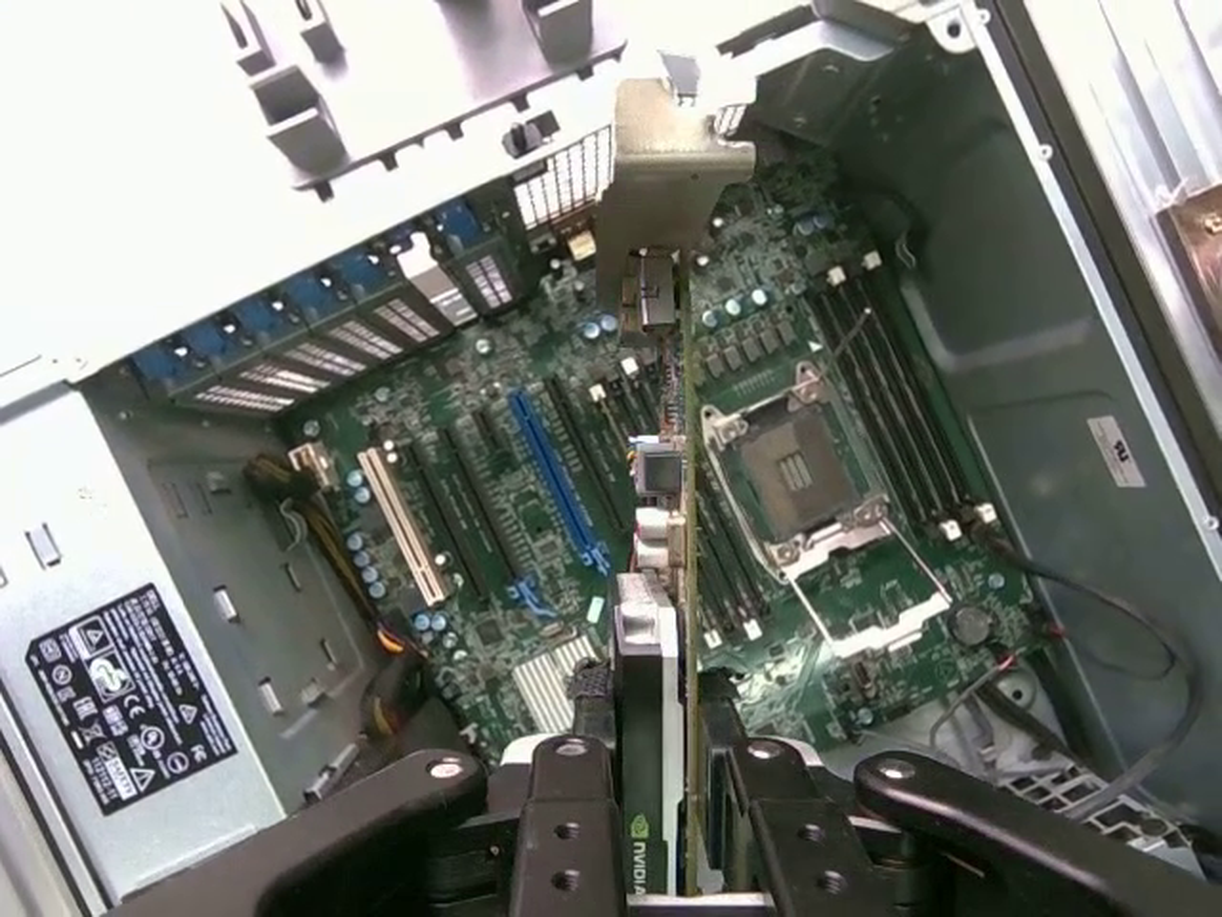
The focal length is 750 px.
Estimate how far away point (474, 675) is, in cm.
39.6
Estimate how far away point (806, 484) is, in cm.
39.7
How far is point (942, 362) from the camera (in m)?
0.394
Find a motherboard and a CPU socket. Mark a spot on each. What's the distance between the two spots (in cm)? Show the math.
Motherboard: pixel (482, 497), depth ≈ 39.5 cm
CPU socket: pixel (804, 495), depth ≈ 39.7 cm
Difference in the image plane ≈ 17.0 cm
Depth difference = 39.7 - 39.5 = 0.2 cm
Distance = sqrt(difference in the image plane^2 + depth difference^2) = sqrt(17.0^2 + 0.2^2) = 17.0 cm
